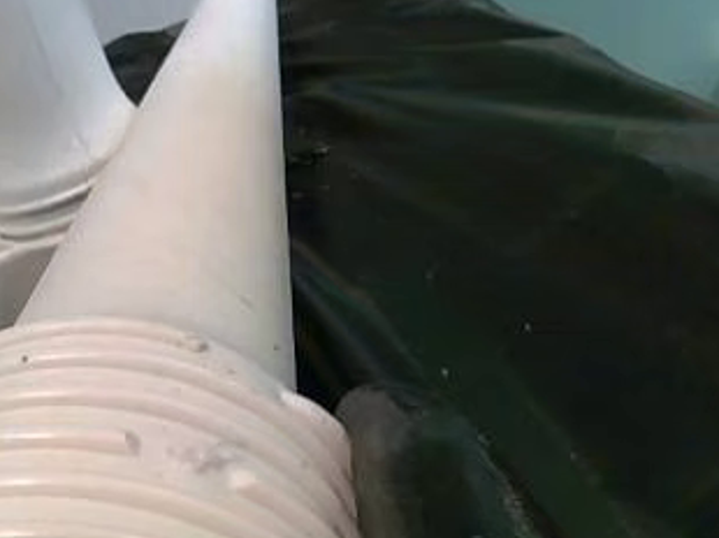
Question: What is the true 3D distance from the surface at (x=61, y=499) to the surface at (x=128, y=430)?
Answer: 0.3 inches

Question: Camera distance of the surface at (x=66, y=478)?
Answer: 2.3 inches

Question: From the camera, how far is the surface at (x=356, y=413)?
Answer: 3.2 inches

